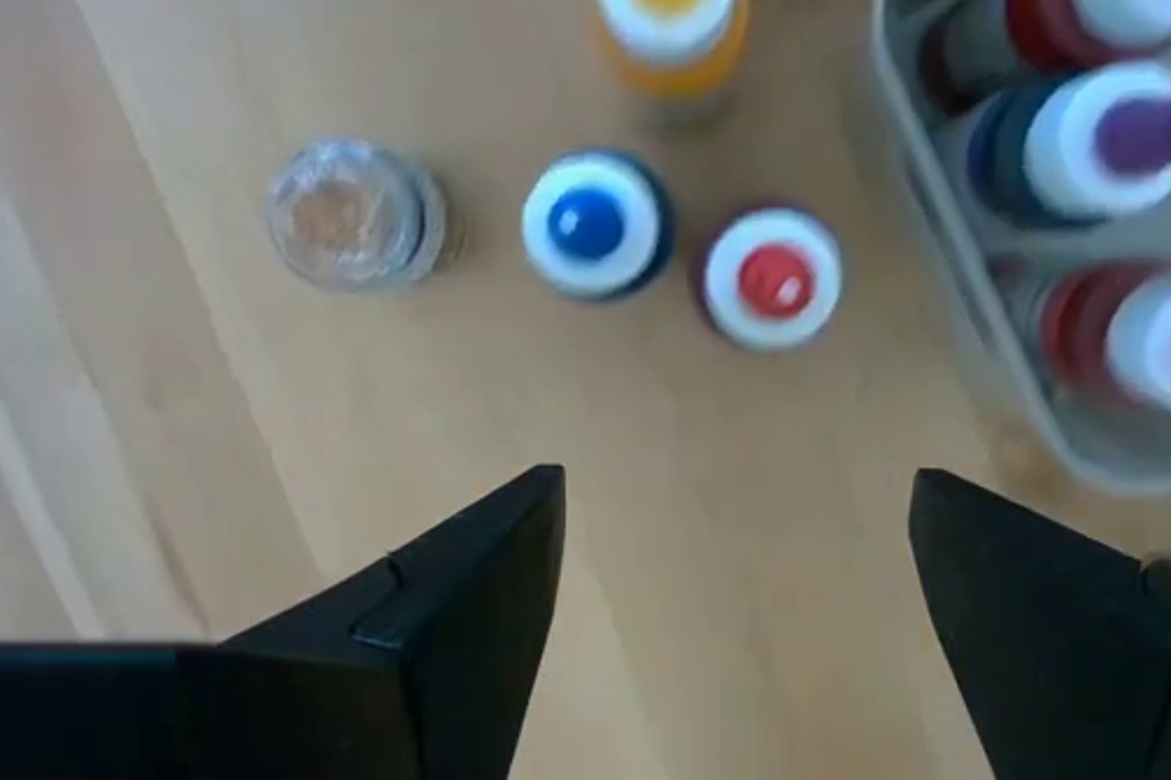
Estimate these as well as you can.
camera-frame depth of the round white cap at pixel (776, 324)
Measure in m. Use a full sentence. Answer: The camera sees the round white cap at pixel (776, 324) at a depth of 0.151 metres.
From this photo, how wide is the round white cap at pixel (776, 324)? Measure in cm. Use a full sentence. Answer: The width across the round white cap at pixel (776, 324) works out to 2.8 centimetres.
